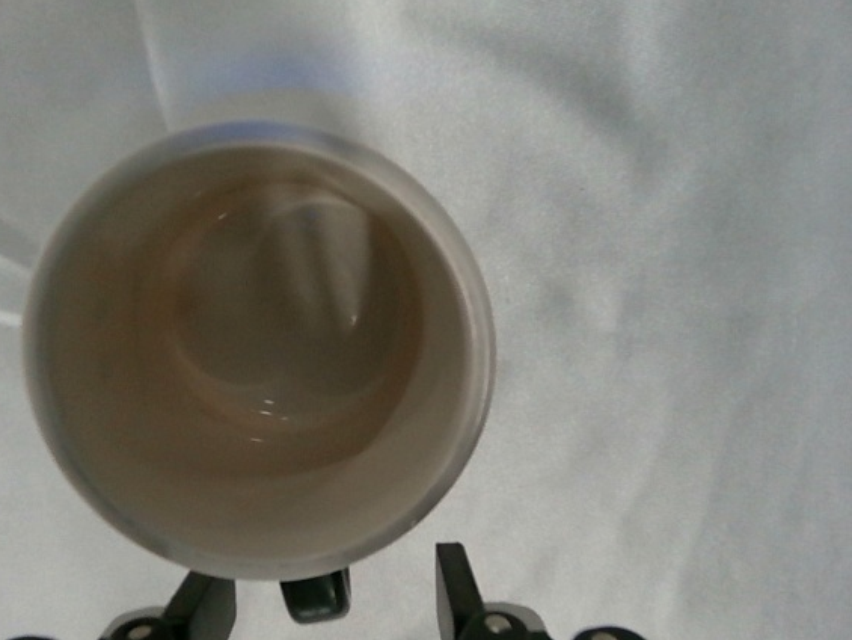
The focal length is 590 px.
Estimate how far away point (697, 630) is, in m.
0.248
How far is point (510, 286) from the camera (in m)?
0.208
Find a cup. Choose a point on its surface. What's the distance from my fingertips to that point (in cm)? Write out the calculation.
Where the fingertips would meet: pixel (334, 568), depth ~ 16.4 cm
Cup: pixel (260, 331), depth ~ 19.4 cm
Forward = object depth - fingertip depth = 19.4 - 16.4 = 3.0 cm
Right of the fingertips ~ -2.7 cm
Down from the fingertips ~ -6.8 cm
Straight-line distance = sqrt(forward**2 + right**2 + down**2) = sqrt(3.0**2 + (-2.7)**2 + (-6.8)**2) = 7.9 cm
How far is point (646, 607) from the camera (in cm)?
24.3
